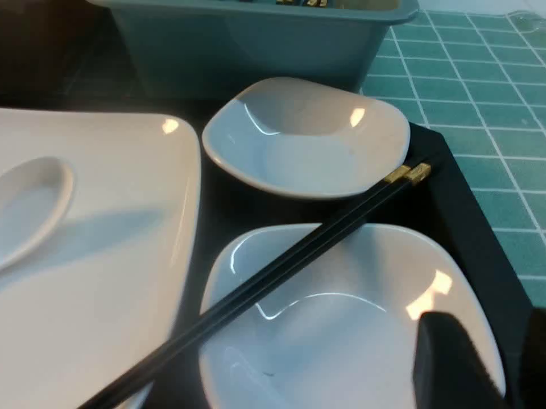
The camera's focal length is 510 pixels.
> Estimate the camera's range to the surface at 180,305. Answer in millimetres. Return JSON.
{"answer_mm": 236}
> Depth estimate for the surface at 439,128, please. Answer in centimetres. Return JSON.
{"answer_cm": 40.5}
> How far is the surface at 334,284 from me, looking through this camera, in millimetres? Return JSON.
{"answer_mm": 267}
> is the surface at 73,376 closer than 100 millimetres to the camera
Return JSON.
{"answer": false}
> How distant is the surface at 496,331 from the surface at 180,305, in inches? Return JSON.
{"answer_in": 5.6}
